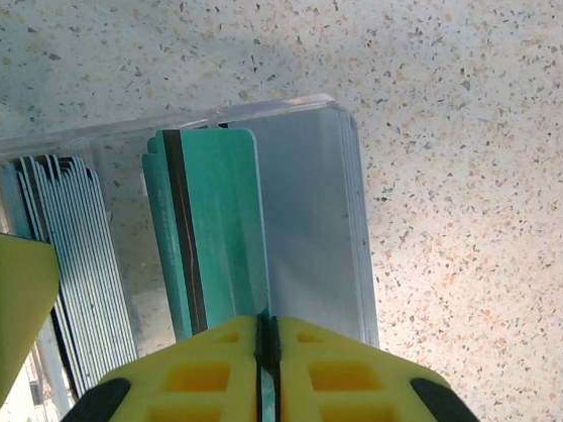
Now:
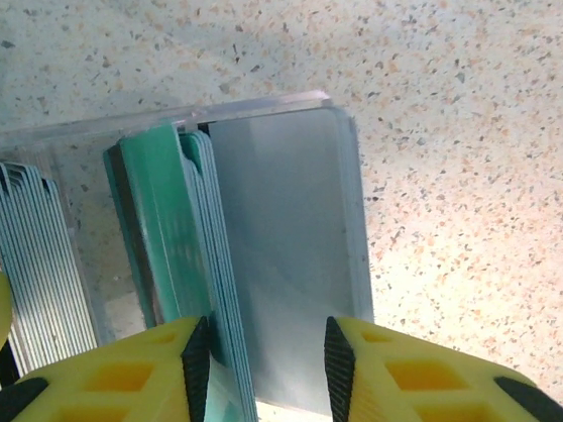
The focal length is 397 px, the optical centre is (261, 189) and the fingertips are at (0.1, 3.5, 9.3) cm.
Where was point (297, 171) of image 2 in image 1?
[303, 164]
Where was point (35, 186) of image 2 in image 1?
[81, 174]
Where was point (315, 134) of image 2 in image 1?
[321, 132]
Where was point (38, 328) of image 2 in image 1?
[79, 296]
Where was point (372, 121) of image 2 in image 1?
[381, 126]
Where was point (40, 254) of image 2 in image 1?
[83, 233]
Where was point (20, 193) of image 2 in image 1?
[68, 180]
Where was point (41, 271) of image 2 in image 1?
[83, 247]
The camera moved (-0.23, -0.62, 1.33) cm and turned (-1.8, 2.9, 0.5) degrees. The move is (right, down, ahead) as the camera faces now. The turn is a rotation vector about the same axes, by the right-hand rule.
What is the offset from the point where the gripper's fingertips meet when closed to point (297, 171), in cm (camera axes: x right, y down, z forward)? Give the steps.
Same point in image 1: (303, 164)
Lens distortion: small
With the camera's turn undone = (303, 164) rotated by (1.8, -2.9, -0.5) degrees = (283, 151)
Disparity in y = 151 - 171 = -20 px
Pixels from centre = 151 - 189 = -38 px
Depth = (focal length × move down - pixels from centre × move ahead) / disparity = (397 × (-0.62) - (-38) × 1.33) / (-20) = (-246.14 - (-50.54)) / (-20) = -195.6 / (-20) = 9.8 cm
Right of the camera = (x - centre x) × depth / focal length = (297 - 261) × 9.8 / 397 = 0.9 cm
Down from the camera = (y - centre y) × depth / focal length = (171 - 189) × 9.8 / 397 = -0.4 cm
Offset = (right, down, depth) - fingertips = (0.9, -0.4, 9.8) - (0.1, 3.5, 9.3) = (0.8, -3.9, 0.5) cm
Between the fingers? no
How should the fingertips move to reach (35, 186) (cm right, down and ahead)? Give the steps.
Same point in image 1: (81, 174)
Lens distortion: small
With the camera's turn undone = (81, 174) rotated by (1.8, -2.9, -0.5) degrees = (56, 163)
Disparity in y = 163 - 186 = -23 px
Pixels from centre = 163 - 189 = -26 px
Depth = (focal length × move down - pixels from centre × move ahead) / disparity = (397 × (-0.62) - (-26) × 1.33) / (-23) = (-246.14 - (-34.58)) / (-23) = -211.56 / (-23) = 9.2 cm
Right of the camera = (x - centre x) × depth / focal length = (35 - 261) × 9.2 / 397 = -5.2 cm
Down from the camera = (y - centre y) × depth / focal length = (186 - 189) × 9.2 / 397 = -0.1 cm
Offset = (right, down, depth) - fingertips = (-5.2, -0.1, 9.2) - (0.1, 3.5, 9.3) = (-5.3, -3.6, -0.1) cm
Between the fingers? no
